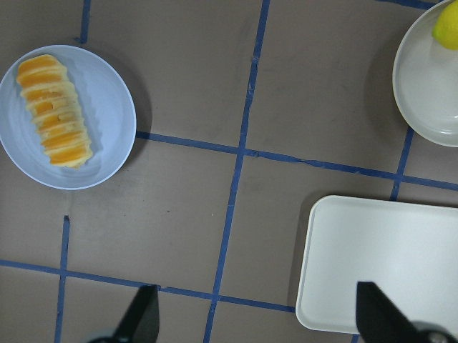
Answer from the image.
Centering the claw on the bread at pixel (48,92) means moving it two hundred fifty-four millimetres to the left and one hundred thirty-one millimetres up.
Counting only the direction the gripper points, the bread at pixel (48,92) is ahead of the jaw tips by two hundred ninety-five millimetres.
